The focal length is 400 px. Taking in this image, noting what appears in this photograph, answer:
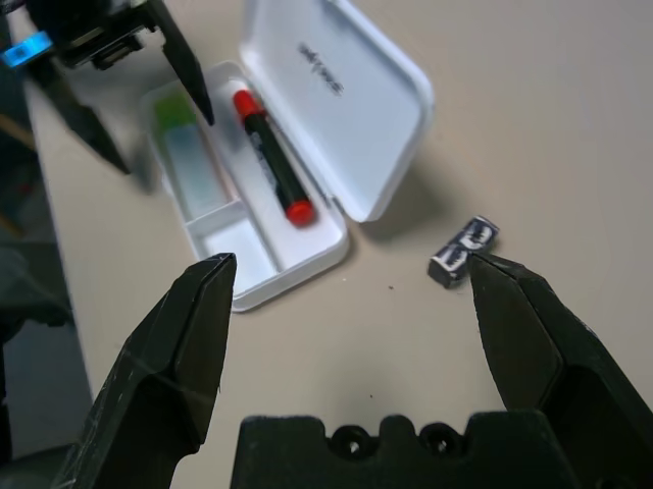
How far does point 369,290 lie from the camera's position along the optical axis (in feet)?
0.715

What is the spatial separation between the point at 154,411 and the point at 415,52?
316 millimetres

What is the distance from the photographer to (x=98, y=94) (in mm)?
329

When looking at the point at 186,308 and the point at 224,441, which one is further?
the point at 224,441

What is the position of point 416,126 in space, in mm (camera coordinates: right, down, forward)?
(41, -50, 170)

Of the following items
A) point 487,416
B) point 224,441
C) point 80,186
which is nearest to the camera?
point 487,416

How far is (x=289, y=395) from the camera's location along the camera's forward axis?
19.5 centimetres

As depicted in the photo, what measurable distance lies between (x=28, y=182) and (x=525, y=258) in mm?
1637

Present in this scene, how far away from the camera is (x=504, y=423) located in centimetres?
6.2

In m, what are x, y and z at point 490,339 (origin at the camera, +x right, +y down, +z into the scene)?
(0.045, 0.025, 0.105)

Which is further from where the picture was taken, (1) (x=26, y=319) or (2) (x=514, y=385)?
(1) (x=26, y=319)

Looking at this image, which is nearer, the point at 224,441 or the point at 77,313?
the point at 224,441

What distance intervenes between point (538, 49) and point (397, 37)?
107 millimetres

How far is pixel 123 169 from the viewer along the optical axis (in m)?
0.258

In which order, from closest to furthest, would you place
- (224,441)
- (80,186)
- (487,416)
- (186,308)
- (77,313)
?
(487,416), (186,308), (224,441), (77,313), (80,186)

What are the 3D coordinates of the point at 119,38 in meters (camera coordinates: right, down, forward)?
(-0.123, -0.128, 0.245)

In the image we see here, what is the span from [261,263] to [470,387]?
4.97 inches

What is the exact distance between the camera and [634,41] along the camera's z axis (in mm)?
294

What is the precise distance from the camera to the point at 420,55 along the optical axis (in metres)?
0.309

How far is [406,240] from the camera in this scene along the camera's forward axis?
0.757 feet

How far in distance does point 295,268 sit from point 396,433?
159mm

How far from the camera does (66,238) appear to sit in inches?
10.22

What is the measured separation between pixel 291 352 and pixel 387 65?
0.147 m
